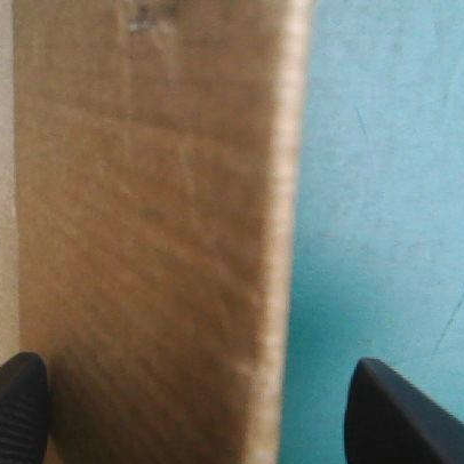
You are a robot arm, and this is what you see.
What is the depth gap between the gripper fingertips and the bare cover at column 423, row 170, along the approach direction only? Around 0.061 m
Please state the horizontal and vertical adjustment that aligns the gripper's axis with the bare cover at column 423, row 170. Right by 0.066 m and up by 0.036 m
